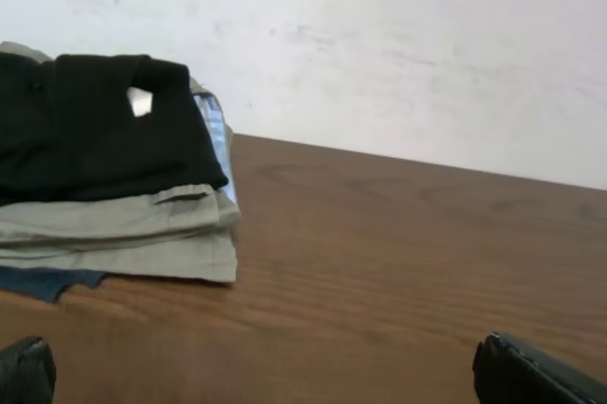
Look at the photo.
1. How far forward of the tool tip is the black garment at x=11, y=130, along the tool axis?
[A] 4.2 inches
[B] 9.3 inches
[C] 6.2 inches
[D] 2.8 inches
[B] 9.3 inches
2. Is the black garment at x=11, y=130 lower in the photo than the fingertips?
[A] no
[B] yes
[A] no
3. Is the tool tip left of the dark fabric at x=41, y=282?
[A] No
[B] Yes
[A] No
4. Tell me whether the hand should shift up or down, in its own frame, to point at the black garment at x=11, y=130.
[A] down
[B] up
[A] down
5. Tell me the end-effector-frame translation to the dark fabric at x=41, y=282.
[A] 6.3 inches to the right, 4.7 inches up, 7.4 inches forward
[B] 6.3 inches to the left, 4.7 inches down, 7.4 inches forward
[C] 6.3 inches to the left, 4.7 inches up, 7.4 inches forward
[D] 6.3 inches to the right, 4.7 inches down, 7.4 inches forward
[B] 6.3 inches to the left, 4.7 inches down, 7.4 inches forward
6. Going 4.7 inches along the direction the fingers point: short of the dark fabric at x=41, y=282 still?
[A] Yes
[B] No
[A] Yes
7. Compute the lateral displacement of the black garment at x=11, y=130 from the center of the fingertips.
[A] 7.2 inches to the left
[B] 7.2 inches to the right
[A] 7.2 inches to the left
